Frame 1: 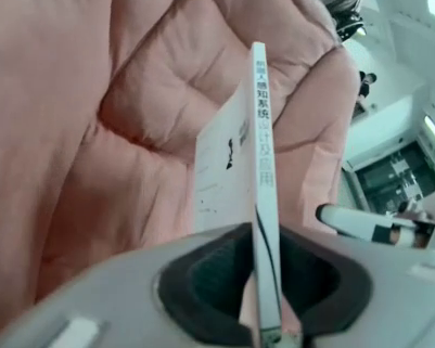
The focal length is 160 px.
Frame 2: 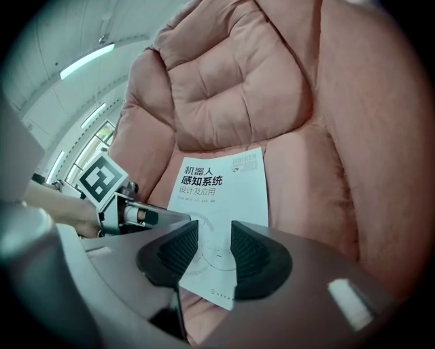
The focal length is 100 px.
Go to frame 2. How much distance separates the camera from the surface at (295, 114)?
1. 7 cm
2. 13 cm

2

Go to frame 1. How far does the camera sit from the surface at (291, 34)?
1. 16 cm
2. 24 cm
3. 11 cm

2

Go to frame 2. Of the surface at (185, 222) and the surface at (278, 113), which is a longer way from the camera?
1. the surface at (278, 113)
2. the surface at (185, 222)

1

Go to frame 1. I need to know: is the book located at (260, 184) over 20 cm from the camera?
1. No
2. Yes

1

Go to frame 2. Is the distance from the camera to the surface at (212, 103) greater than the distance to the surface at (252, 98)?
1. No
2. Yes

2

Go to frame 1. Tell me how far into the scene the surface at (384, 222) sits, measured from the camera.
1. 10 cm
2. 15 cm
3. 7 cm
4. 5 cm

1

